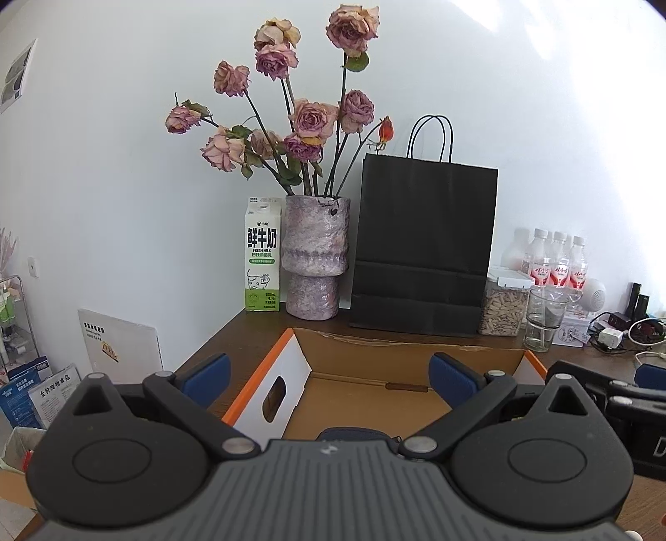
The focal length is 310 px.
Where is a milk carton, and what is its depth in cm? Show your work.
Location: (262, 217)
Edge pixels: (261, 310), (263, 197)
Span in the image = √((263 - 261)² + (310 - 197)²) = 113 px
Actual span ≈ 23.4 cm
Depth = focal length × actual span / span in the image = 310 × 23.4 / 113 = 64.2 cm
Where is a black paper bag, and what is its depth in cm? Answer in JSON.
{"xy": [426, 218], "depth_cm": 53.8}
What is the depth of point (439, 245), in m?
0.541
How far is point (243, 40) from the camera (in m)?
0.584
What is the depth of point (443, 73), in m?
0.547
